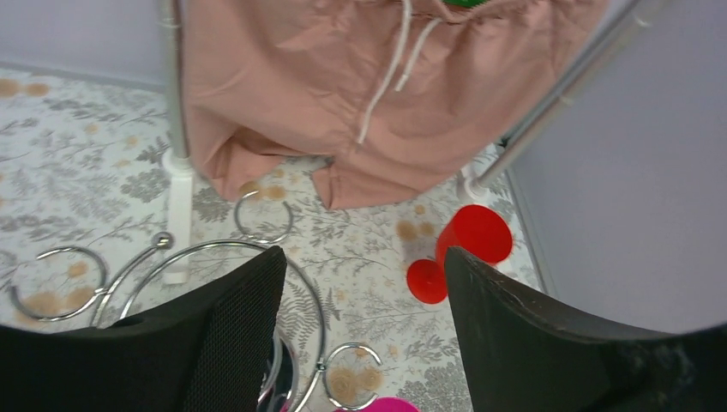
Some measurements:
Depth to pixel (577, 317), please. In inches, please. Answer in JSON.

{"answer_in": 3.1}

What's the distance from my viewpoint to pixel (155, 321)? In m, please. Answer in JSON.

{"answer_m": 0.076}

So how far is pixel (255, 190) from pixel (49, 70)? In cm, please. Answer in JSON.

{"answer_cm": 37.8}

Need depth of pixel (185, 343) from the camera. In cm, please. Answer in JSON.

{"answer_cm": 6.9}

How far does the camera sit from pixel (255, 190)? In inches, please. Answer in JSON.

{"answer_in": 22.9}

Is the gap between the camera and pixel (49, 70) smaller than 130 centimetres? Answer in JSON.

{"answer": true}

